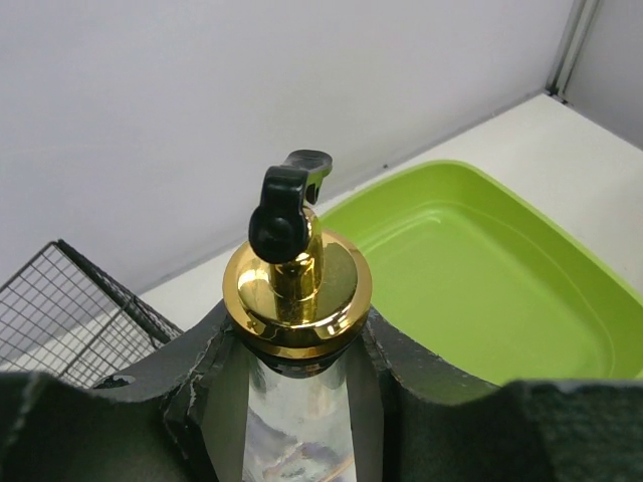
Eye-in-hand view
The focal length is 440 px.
How far into the scene is the surface at (312, 311), counting from the camera?
Options: 19 cm | 10 cm | 5 cm
10 cm

How far do you reckon the surface at (279, 39) is from the surface at (446, 67)?
Options: 18 cm | 29 cm | 79 cm | 48 cm
29 cm

How far into the scene is the surface at (265, 293), counting from the camera?
Options: 15 cm | 10 cm | 5 cm | 7 cm
10 cm

